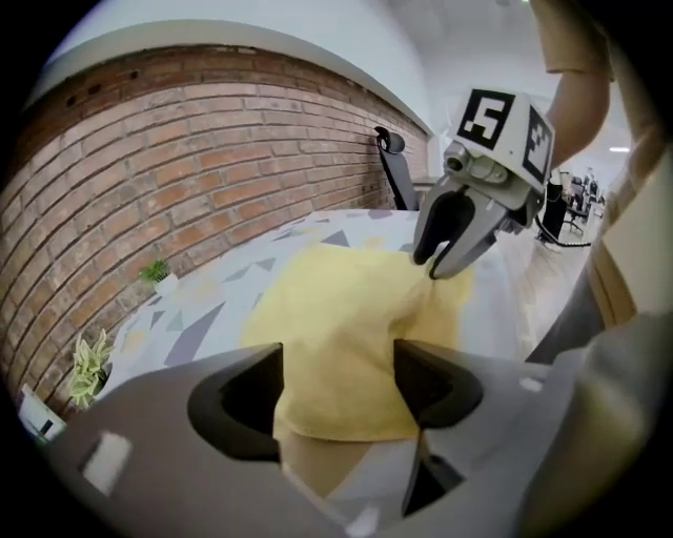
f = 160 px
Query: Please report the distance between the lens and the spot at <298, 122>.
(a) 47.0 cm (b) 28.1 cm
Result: a
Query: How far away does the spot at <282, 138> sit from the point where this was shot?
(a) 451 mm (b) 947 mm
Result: a
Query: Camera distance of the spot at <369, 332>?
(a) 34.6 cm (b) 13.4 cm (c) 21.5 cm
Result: b
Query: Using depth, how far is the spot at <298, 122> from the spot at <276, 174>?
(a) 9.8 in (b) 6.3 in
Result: a
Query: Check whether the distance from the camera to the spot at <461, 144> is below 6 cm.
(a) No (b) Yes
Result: a
